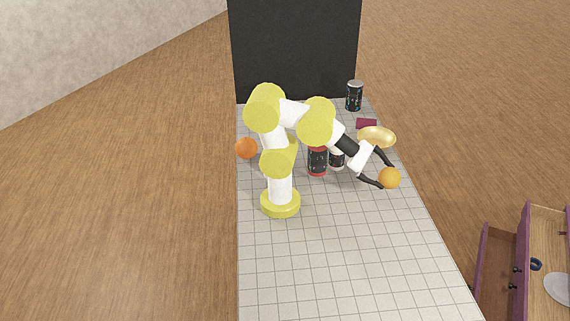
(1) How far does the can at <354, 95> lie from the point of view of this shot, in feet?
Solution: about 5.5 ft
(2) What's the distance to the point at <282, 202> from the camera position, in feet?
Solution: about 4.0 ft
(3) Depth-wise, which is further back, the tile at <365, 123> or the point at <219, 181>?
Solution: the point at <219, 181>
